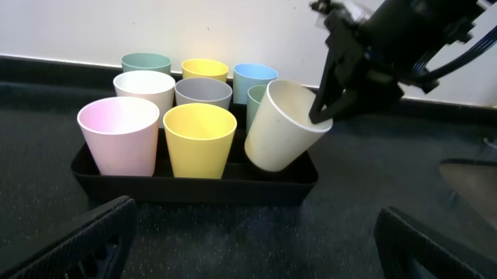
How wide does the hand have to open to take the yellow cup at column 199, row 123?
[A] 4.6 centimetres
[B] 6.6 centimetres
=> B
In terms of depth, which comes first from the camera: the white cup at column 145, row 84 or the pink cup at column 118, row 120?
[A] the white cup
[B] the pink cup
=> B
